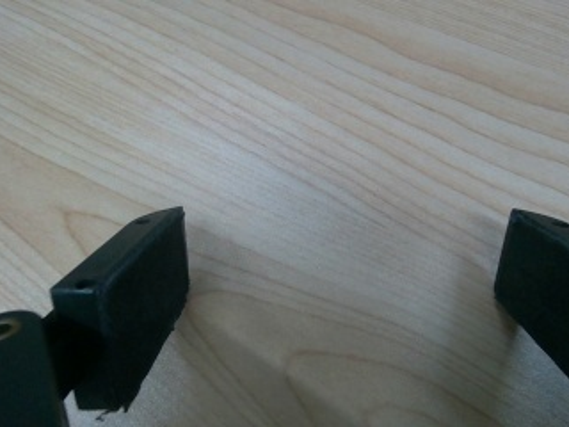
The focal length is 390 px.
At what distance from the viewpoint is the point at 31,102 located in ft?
0.450

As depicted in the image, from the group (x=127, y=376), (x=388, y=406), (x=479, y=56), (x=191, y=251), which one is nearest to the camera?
(x=127, y=376)

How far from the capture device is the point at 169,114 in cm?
13.1

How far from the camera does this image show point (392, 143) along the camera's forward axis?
121 millimetres

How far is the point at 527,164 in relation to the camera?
0.115 metres

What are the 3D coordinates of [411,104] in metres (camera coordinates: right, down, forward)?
(0.043, -0.037, 0.128)

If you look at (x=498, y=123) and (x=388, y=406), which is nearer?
(x=388, y=406)

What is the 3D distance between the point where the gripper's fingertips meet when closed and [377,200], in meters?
0.017

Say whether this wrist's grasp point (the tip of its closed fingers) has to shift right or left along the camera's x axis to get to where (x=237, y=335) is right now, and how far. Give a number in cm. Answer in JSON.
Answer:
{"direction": "left", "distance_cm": 2.6}

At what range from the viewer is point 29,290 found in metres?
0.105

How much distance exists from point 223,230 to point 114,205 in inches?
1.33

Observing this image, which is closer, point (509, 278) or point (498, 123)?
point (509, 278)

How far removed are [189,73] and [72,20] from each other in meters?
0.060

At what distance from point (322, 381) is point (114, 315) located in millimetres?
51

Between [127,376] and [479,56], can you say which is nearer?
[127,376]

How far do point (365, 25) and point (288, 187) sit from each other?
0.078m

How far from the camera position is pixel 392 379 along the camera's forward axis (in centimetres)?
9.0

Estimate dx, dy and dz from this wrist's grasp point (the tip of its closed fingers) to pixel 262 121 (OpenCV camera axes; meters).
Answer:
(-0.022, -0.037, 0.016)

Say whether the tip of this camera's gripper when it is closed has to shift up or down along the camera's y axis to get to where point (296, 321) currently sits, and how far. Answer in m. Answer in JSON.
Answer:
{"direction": "down", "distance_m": 0.021}

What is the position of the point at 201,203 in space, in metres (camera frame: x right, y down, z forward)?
(-0.024, -0.003, 0.115)

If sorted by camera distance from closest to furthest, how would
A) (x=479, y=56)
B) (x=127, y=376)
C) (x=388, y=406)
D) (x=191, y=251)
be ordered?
(x=127, y=376)
(x=388, y=406)
(x=191, y=251)
(x=479, y=56)

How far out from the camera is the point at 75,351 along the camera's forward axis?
6.2cm

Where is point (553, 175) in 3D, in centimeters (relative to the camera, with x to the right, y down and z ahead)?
(8.2, -1.2, 11.3)

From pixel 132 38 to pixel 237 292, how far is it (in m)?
0.111

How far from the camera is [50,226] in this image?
0.114 meters

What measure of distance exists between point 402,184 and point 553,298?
0.053 m

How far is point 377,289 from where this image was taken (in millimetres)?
100
